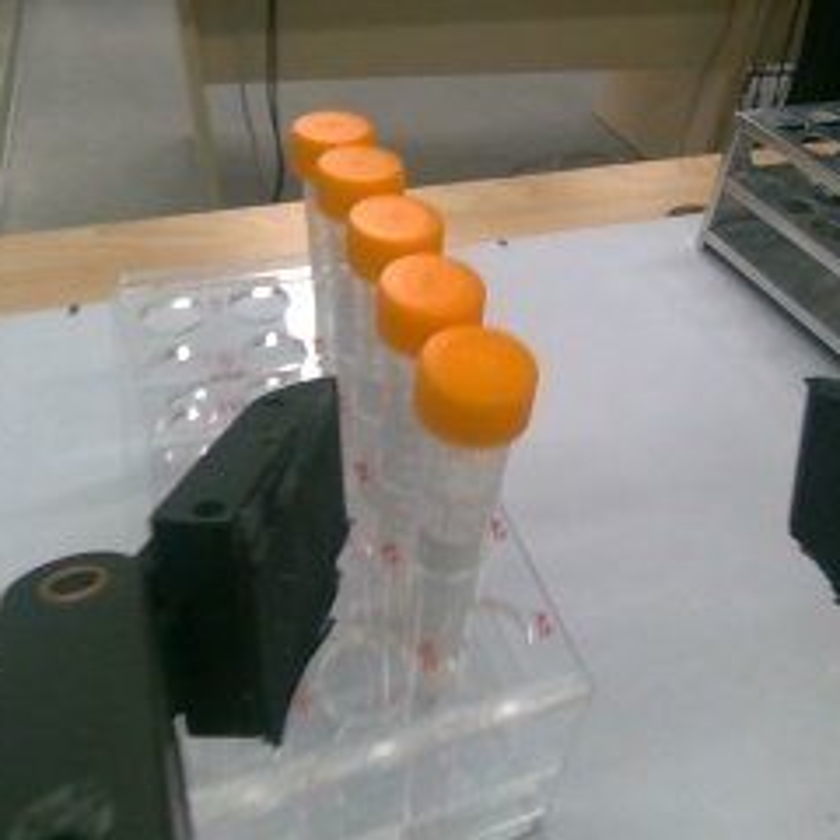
- What's the actual width across the orange cap near column 474, row 365?
- Best guess: 0.019 meters.
- Let me know the depth of the orange cap near column 474, row 365.
- It's about 0.128 meters away.
